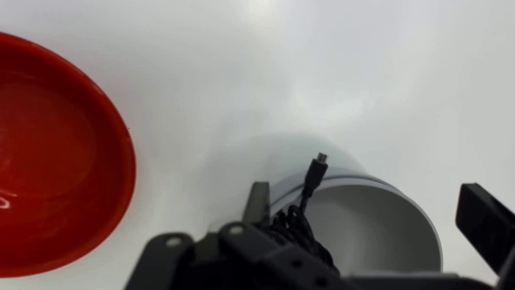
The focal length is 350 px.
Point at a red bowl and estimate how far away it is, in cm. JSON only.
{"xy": [52, 159], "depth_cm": 27.2}
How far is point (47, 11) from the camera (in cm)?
24.7
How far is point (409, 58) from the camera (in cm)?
32.2
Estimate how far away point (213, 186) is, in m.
0.312
